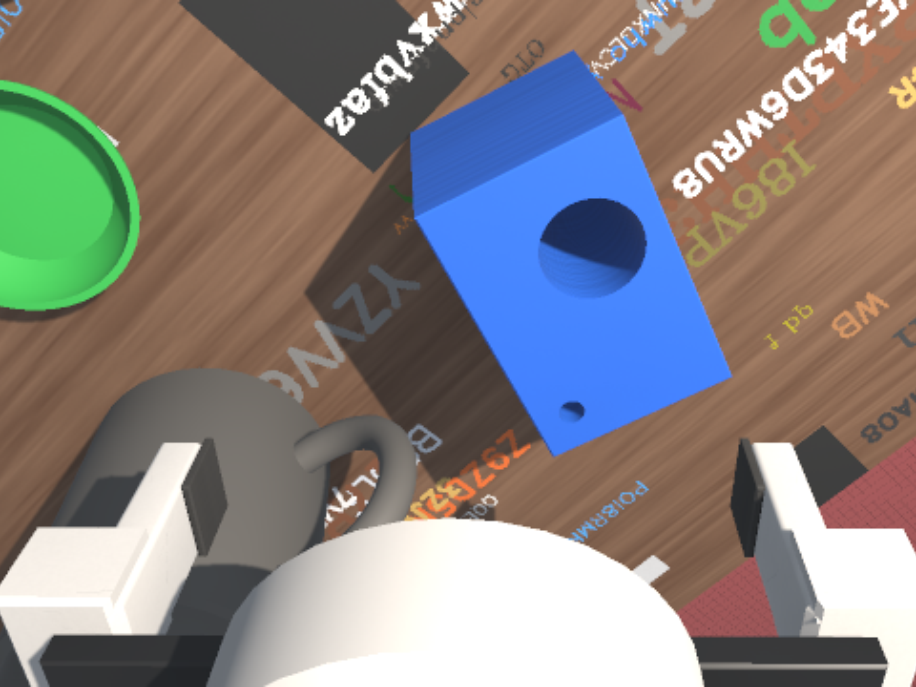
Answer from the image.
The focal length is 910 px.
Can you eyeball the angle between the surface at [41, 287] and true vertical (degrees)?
30 degrees
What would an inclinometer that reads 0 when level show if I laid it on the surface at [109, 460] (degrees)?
90 degrees
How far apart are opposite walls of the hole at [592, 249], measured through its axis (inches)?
1.0 inches
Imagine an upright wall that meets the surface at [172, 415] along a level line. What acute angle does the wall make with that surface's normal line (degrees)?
90 degrees
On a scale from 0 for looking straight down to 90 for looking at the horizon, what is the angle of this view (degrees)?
30 degrees
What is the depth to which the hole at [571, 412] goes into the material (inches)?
0.3 inches
